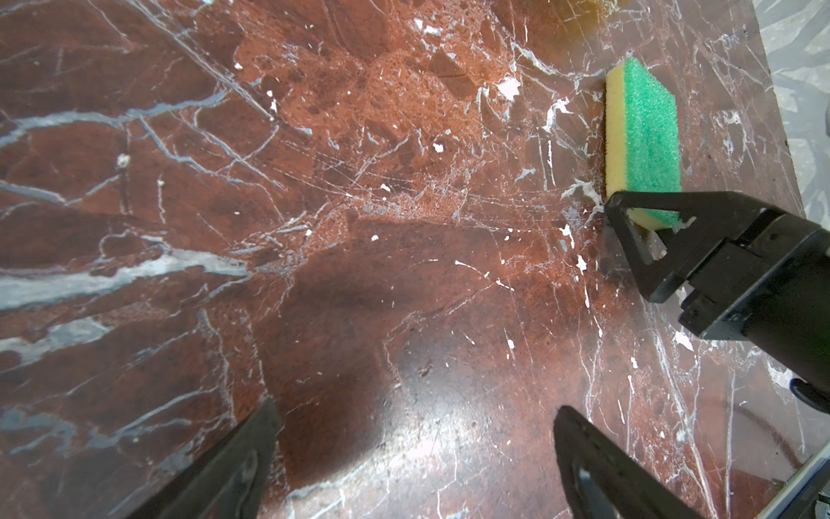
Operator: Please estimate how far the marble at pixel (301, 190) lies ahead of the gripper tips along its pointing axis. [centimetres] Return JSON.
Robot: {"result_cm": 6.9}
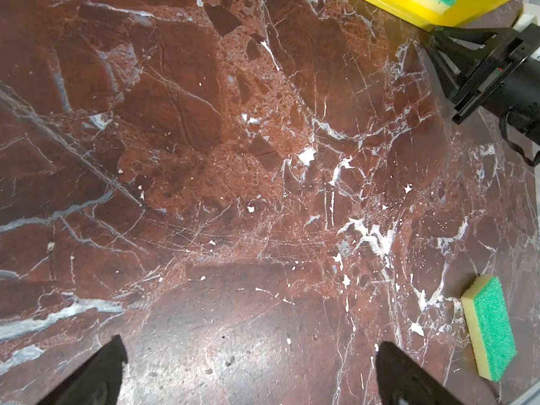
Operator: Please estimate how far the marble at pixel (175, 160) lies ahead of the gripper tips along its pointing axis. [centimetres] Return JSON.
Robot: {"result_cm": 12.7}
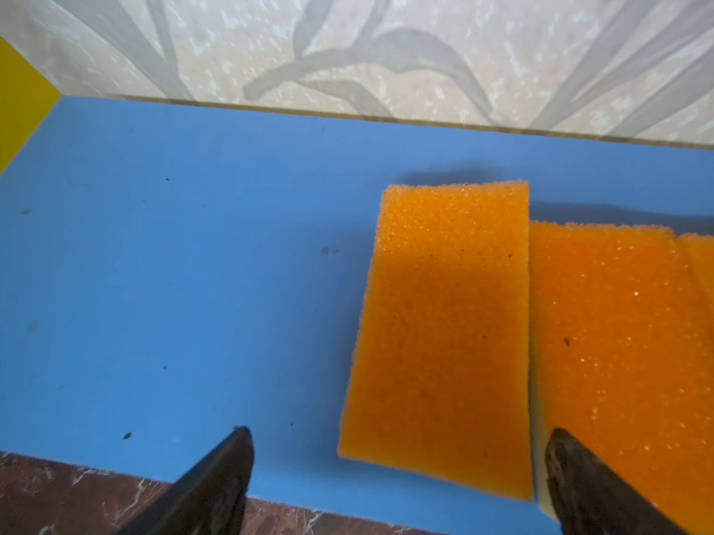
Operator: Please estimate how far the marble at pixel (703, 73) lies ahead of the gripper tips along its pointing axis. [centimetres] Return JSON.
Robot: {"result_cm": 16.1}
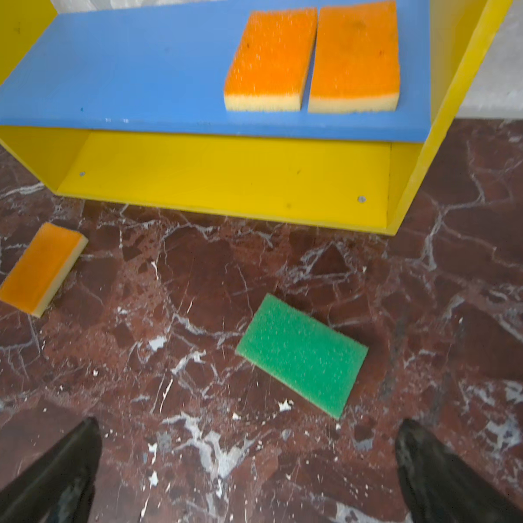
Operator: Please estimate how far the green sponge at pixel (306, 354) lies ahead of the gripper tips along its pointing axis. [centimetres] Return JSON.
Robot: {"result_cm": 16.0}
